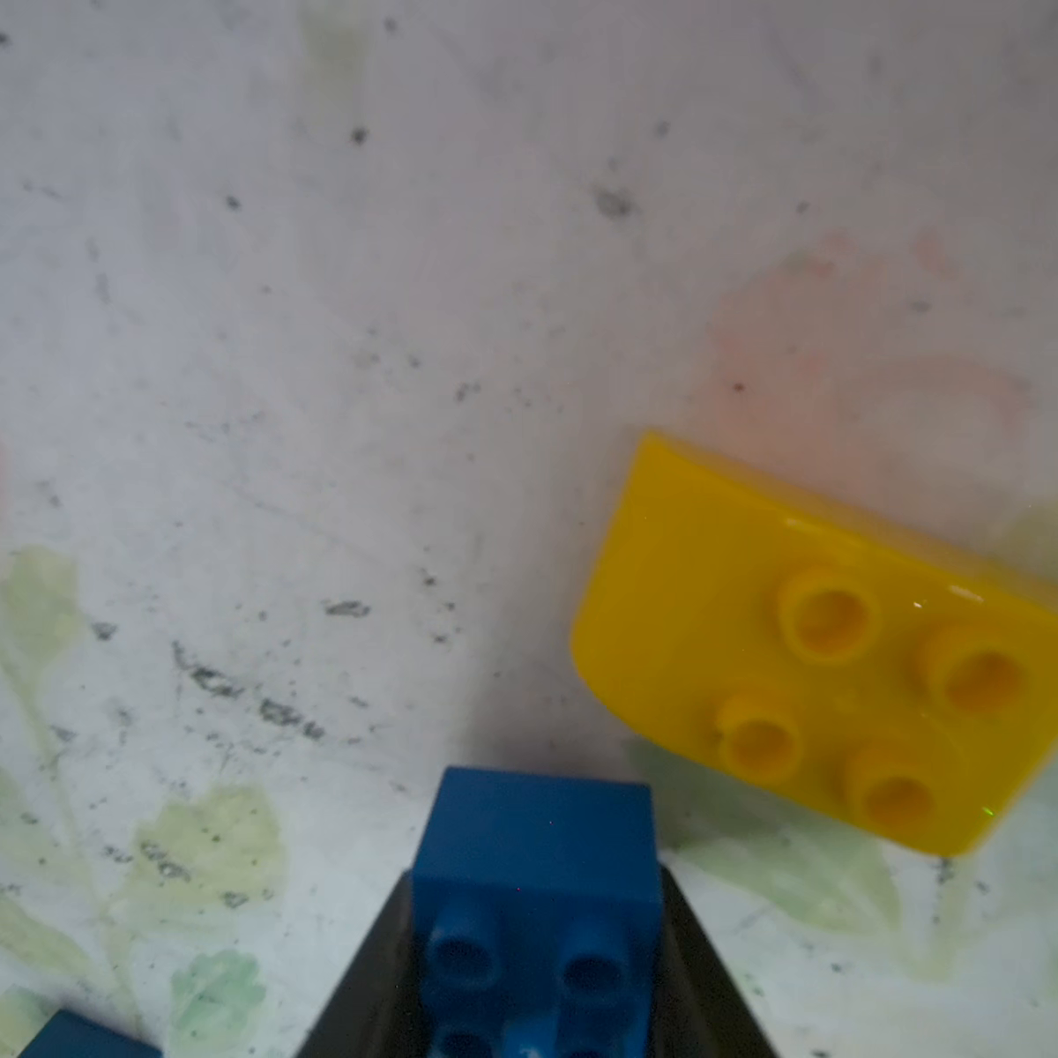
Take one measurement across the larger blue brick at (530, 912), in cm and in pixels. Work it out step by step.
Real size ~ 3.1 cm
Edge pixels: (413, 912), (661, 912)
Apparent size = 661 - 413 = 248 px
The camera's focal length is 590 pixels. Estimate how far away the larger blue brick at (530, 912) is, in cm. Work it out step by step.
Distance = focal length * real size / apparent size = 590 * 3.1 / 248 = 7.4 cm
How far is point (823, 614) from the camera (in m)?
0.069
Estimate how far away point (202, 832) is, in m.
0.131
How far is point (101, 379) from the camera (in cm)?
9.8
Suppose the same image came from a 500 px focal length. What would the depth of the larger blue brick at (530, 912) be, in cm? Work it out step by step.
Distance = focal length * real size / apparent size = 500 * 3.1 / 248 = 6.2 cm
